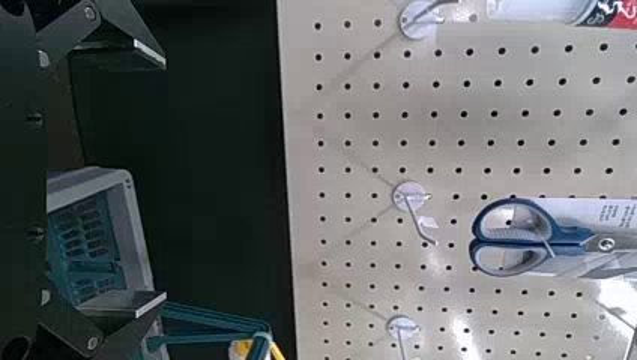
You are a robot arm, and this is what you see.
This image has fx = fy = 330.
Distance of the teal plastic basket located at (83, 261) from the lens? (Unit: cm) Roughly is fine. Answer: 29 cm
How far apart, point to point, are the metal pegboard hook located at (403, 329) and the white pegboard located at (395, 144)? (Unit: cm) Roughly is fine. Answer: 23 cm
